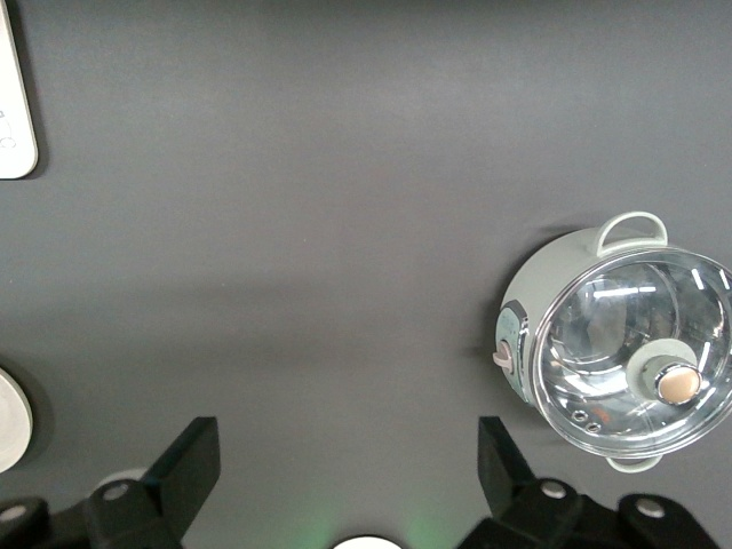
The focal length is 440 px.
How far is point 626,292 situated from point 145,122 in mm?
616

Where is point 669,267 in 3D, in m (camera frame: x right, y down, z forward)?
(0.339, -0.010, 0.495)

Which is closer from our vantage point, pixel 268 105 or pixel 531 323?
pixel 531 323

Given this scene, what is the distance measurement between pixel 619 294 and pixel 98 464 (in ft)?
2.490

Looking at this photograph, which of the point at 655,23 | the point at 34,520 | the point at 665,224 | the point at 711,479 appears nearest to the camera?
the point at 34,520

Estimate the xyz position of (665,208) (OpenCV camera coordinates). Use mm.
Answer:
(374, -85, 554)

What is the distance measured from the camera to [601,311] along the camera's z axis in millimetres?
562

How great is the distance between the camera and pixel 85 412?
0.624 meters

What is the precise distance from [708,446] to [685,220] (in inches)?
13.63

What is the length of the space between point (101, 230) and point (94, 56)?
0.668ft

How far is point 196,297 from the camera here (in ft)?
1.908

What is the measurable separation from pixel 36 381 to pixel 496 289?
2.121 ft

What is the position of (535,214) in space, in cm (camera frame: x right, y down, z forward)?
(21.0, -7.8, 55.6)

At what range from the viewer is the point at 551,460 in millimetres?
648

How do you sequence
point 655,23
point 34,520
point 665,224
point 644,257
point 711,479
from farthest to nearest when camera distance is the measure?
point 711,479 > point 665,224 > point 655,23 > point 644,257 > point 34,520

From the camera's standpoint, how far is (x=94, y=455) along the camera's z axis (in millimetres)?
642

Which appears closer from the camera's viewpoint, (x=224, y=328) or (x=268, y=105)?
(x=268, y=105)

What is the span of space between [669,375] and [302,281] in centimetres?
41.6

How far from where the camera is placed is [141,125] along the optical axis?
525 millimetres

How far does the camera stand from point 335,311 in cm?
58.7

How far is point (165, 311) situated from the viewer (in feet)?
1.923

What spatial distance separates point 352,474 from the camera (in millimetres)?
652

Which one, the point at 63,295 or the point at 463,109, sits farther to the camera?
the point at 63,295
